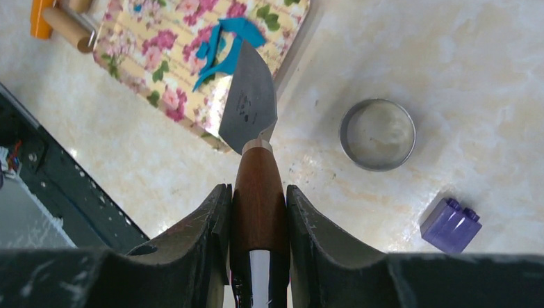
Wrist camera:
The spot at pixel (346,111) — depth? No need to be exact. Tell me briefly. About 33 cm from the camera.
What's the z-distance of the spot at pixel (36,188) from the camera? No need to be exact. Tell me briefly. The spot at pixel (36,188) sits about 55 cm away.
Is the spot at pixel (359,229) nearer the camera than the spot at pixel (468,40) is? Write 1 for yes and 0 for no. 0
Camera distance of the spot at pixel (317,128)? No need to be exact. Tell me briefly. It's 34 cm away.
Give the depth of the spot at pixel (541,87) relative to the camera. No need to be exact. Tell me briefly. 26 cm.
